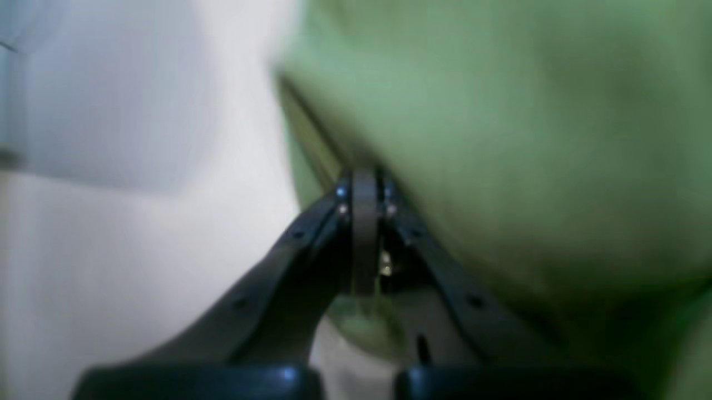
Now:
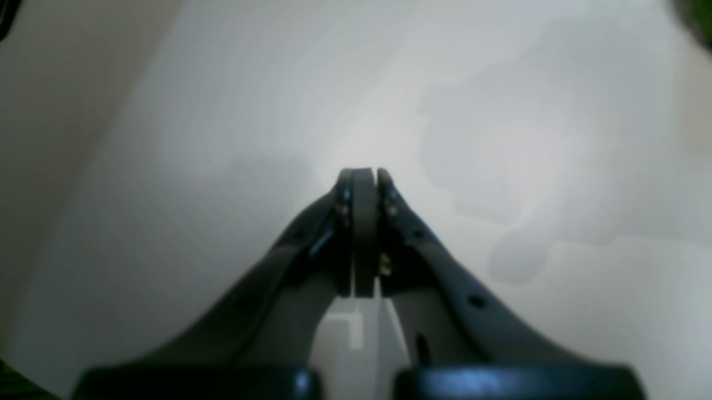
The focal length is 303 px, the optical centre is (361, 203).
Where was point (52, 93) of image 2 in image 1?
out of view
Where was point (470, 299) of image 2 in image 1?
on the gripper
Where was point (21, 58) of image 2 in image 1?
out of view
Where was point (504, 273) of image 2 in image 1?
out of view
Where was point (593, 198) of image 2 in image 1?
out of view
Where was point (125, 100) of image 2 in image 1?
out of view
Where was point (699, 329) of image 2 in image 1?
out of view
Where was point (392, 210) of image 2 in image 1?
on the gripper
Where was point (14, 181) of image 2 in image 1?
out of view
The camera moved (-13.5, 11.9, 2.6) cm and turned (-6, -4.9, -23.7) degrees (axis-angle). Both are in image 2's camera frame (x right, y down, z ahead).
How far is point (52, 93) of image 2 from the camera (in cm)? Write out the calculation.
In image 1: out of view, so can't triangulate
Estimated depth ~ 22.7 cm
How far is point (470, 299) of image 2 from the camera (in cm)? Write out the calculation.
In image 1: it moves with the camera, so can't triangulate
Estimated depth ~ 6.2 cm
